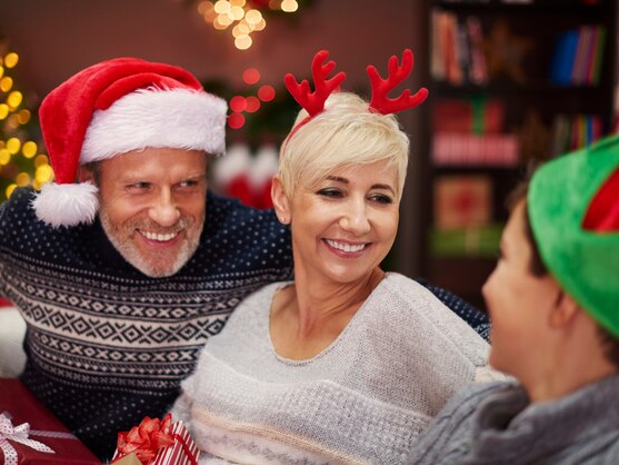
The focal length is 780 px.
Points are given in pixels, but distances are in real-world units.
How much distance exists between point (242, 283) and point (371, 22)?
4.11 meters

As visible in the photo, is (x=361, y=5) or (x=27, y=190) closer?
(x=27, y=190)

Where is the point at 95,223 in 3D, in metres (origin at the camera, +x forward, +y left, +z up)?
(2.18, 0.60, 0.03)

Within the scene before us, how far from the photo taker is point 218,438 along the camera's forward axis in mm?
1745

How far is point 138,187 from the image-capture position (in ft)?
6.77

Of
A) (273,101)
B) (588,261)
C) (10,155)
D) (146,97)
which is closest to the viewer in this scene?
(588,261)

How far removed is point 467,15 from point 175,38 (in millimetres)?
2090

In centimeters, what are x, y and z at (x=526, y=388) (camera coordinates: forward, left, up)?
(118, -33, -23)

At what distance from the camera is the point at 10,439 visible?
179 cm

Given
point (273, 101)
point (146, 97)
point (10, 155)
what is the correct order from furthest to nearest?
point (273, 101) > point (10, 155) > point (146, 97)

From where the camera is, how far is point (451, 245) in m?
5.50

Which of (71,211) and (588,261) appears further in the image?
(71,211)

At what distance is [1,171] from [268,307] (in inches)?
98.9

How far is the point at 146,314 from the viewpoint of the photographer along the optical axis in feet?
6.81

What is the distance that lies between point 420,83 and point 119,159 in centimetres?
377

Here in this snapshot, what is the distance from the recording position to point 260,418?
163cm

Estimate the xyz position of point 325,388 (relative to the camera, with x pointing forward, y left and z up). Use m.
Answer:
(1.59, -0.03, -0.32)

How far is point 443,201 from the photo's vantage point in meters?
5.51

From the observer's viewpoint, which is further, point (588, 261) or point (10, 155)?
point (10, 155)

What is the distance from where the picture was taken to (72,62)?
5.47 m

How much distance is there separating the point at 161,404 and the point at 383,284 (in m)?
0.78

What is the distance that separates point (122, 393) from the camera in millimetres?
2110

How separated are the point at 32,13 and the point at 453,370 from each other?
4.79 m
